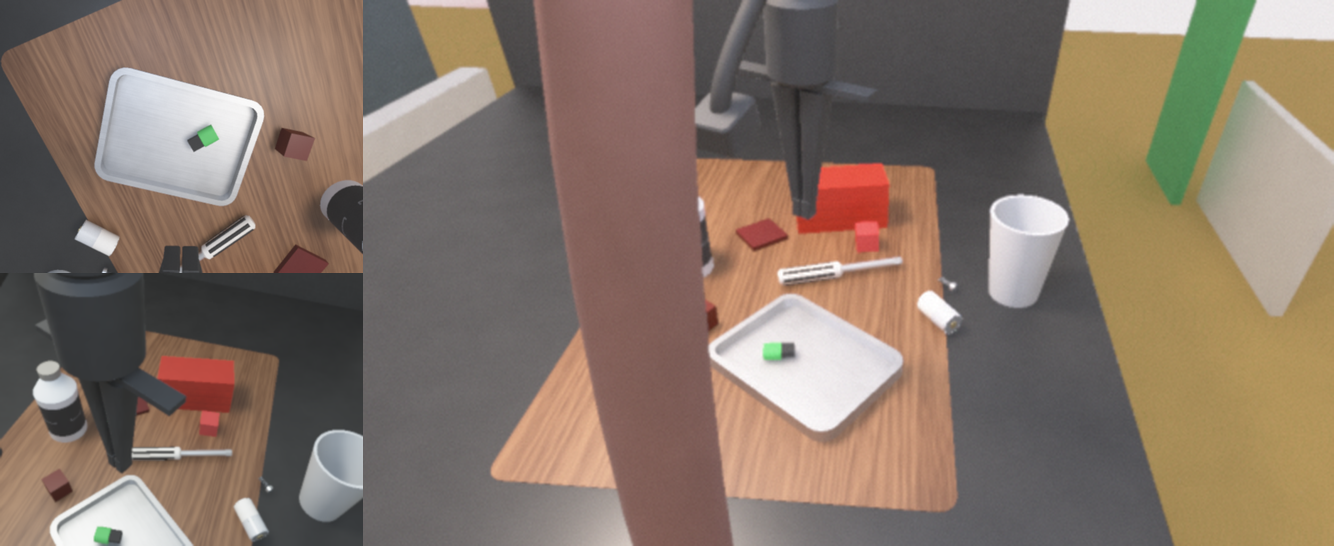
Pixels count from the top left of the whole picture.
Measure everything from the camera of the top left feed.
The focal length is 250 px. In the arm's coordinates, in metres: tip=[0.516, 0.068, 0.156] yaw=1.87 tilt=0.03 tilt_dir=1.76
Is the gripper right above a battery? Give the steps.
Battery: pixel (97, 237)
Going straight down, the gripper lands at: (178, 151)
Error right in the picture ≈ -0.101 m
Error up in the picture ≈ -0.109 m
Picture right, in the arm's axes = (cos(yaw), sin(yaw)) = (cos(1.87), sin(1.87)) = (-0.295, 0.956)
Picture up, in the arm's axes = (-sin(yaw), cos(yaw)) = (-0.956, -0.295)
Move = error right * picture right + error up * picture up = -0.101 * (-0.295, 0.956) + (-0.109) * (-0.956, -0.295) = (0.134, -0.064) m
New position = tip + move = (0.516, 0.068) + (0.134, -0.064) = (0.650, 0.004) m
Length of the move = sqrt(0.134^2 + (-0.064)^2) = 0.148 m
Lined up (within 0.02 m)? 0.148 >= 0.02, so no
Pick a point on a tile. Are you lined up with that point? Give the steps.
Tile: pixel (301, 262)
Going straight down, the gripper lands at: (178, 151)
Error right in the picture ≈ 0.176 m
Error up in the picture ≈ -0.160 m
Picture right, in the arm's axes = (cos(yaw), sin(yaw)) = (cos(1.87), sin(1.87)) = (-0.295, 0.956)
Picture up, in the arm's axes = (-sin(yaw), cos(yaw)) = (-0.956, -0.295)
Move = error right * picture right + error up * picture up = 0.176 * (-0.295, 0.956) + (-0.160) * (-0.956, -0.295) = (0.101, 0.215) m
New position = tip + move = (0.516, 0.068) + (0.101, 0.215) = (0.617, 0.283) m
Length of the move = sqrt(0.101^2 + 0.215^2) = 0.238 m
Lined up (within 0.02 m)? 0.238 >= 0.02, so no
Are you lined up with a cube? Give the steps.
Cube: pixel (294, 144)
Going straight down, the gripper lands at: (178, 151)
Error right in the picture ≈ 0.131 m
Error up in the picture ≈ 0.018 m
Picture right, in the arm's axes = (cos(yaw), sin(yaw)) = (cos(1.87), sin(1.87)) = (-0.295, 0.956)
Picture up, in the arm's axes = (-sin(yaw), cos(yaw)) = (-0.956, -0.295)
Move = error right * picture right + error up * picture up = 0.131 * (-0.295, 0.956) + 0.018 * (-0.956, -0.295) = (-0.056, 0.120) m
New position = tip + move = (0.516, 0.068) + (-0.056, 0.120) = (0.460, 0.188) m
Length of the move = sqrt((-0.056)^2 + 0.120^2) = 0.132 m
Lined up (within 0.02 m)? 0.132 >= 0.02, so no
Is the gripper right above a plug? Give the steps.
Plug: pixel (203, 138)
Going straight down, the gripper lands at: (178, 151)
Error right in the picture ≈ 0.029 m
Error up in the picture ≈ 0.022 m
Picture right, in the arm's axes = (cos(yaw), sin(yaw)) = (cos(1.87), sin(1.87)) = (-0.295, 0.956)
Picture up, in the arm's axes = (-sin(yaw), cos(yaw)) = (-0.956, -0.295)
Move = error right * picture right + error up * picture up = 0.029 * (-0.295, 0.956) + 0.022 * (-0.956, -0.295) = (-0.030, 0.021) m
New position = tip + move = (0.516, 0.068) + (-0.030, 0.021) = (0.486, 0.089) m
Length of the move = sqrt((-0.030)^2 + 0.021^2) = 0.037 m
Lined up (within 0.02 m)? 0.037 >= 0.02, so no
